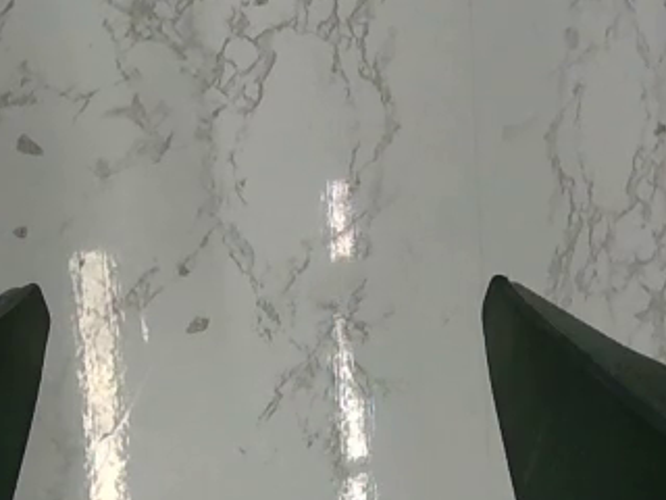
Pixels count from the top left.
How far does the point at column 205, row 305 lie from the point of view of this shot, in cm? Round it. 36cm
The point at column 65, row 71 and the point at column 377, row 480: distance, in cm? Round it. 24cm
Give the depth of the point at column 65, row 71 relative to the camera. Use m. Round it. 0.32m
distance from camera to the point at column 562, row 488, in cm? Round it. 11cm
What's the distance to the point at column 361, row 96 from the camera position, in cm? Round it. 40cm
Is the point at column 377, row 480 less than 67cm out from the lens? yes
